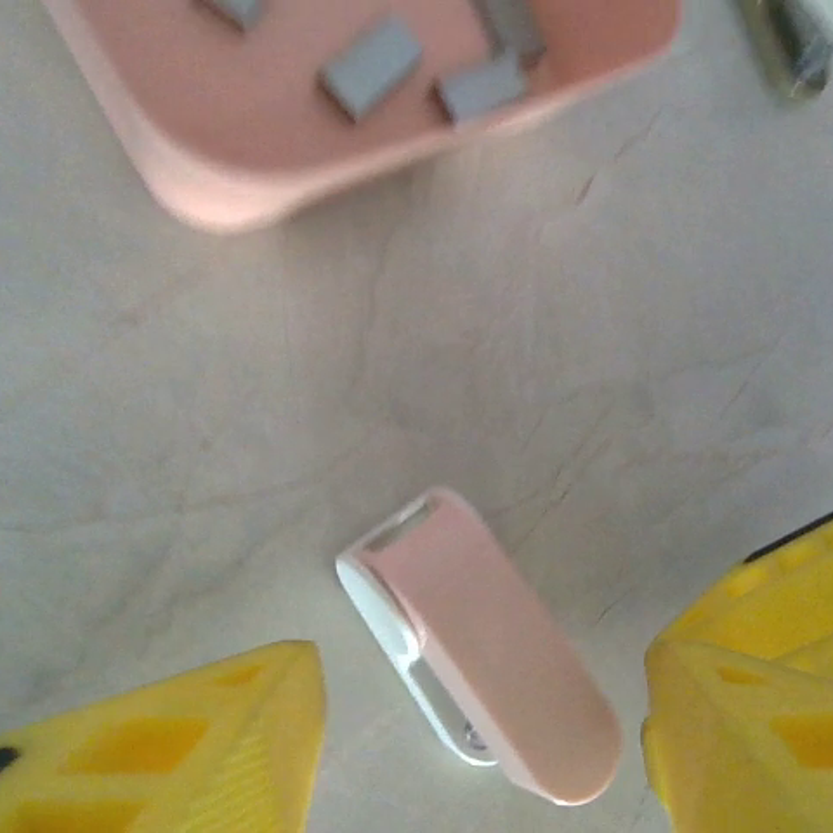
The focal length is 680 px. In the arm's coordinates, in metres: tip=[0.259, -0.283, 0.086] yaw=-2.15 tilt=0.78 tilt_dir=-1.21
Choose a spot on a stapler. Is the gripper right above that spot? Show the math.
Stapler: pixel (481, 653)
Spot straight below the gripper: (332, 618)
Error right in the image: about 0.018 m
Error up in the image: about -0.004 m
Image right, in the arm's axes = (cos(yaw), sin(yaw)) = (cos(-2.15), sin(-2.15)) = (-0.547, -0.837)
Image up, in the arm's axes = (-sin(yaw), cos(yaw)) = (0.837, -0.547)
Move = error right * image right + error up * image up = 0.018 * (-0.547, -0.837) + (-0.004) * (0.837, -0.547) = (-0.013, -0.013) m
New position = tip + move = (0.259, -0.283) + (-0.013, -0.013) = (0.246, -0.296) m
Length of the move = sqrt((-0.013)^2 + (-0.013)^2) = 0.018 m
Lined up (within 0.02 m)? 0.018 < 0.02, so yes
